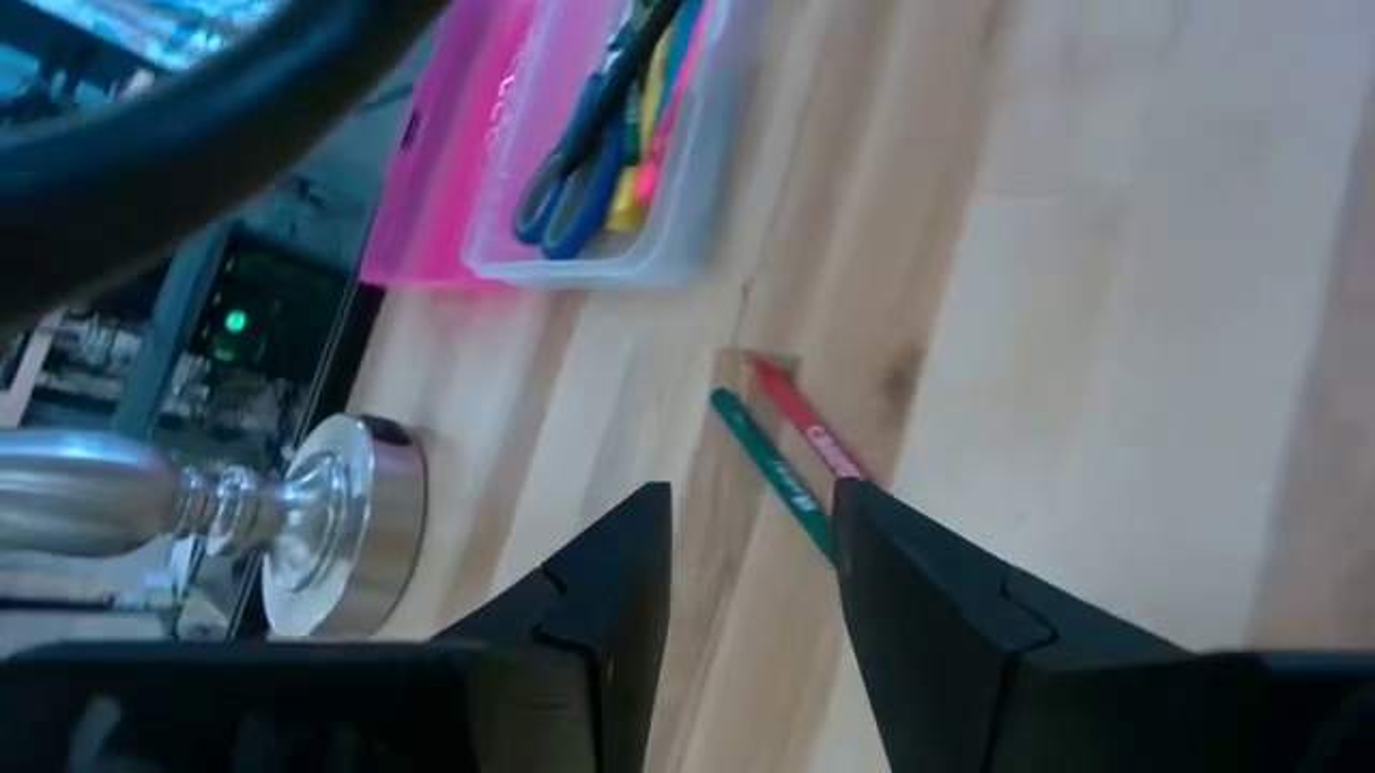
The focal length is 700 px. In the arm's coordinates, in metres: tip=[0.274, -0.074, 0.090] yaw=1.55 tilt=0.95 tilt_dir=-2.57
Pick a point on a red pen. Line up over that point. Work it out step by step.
Red pen: at (800, 421)
Going straight down, the gripper lands at: (975, 582)
Error right in the picture ~ -0.048 m
Error up in the picture ~ 0.056 m
Picture right, in the arm's axes = (cos(yaw), sin(yaw)) = (cos(1.55), sin(1.55)) = (0.021, 1.000)
Picture up, in the arm's axes = (-sin(yaw), cos(yaw)) = (-1.000, 0.021)
Move = error right * picture right + error up * picture up = -0.048 * (0.021, 1.000) + 0.056 * (-1.000, 0.021) = (-0.057, -0.047) m
New position = tip + move = (0.274, -0.074) + (-0.057, -0.047) = (0.217, -0.121) m
Distance to move = sqrt((-0.057)**2 + (-0.047)**2) = 0.074 m
Already lined up (within 0.02 m)? 0.074 >= 0.02, so no
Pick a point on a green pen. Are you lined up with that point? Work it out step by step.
Green pen: at (772, 471)
Going straight down, the gripper lands at: (975, 582)
Error right in the picture ~ -0.060 m
Error up in the picture ~ 0.041 m
Picture right, in the arm's axes = (cos(yaw), sin(yaw)) = (cos(1.55), sin(1.55)) = (0.021, 1.000)
Picture up, in the arm's axes = (-sin(yaw), cos(yaw)) = (-1.000, 0.021)
Move = error right * picture right + error up * picture up = -0.060 * (0.021, 1.000) + 0.041 * (-1.000, 0.021) = (-0.042, -0.059) m
New position = tip + move = (0.274, -0.074) + (-0.042, -0.059) = (0.232, -0.133) m
Distance to move = sqrt((-0.042)**2 + (-0.059)**2) = 0.072 m
Lined up (within 0.02 m)? 0.072 >= 0.02, so no
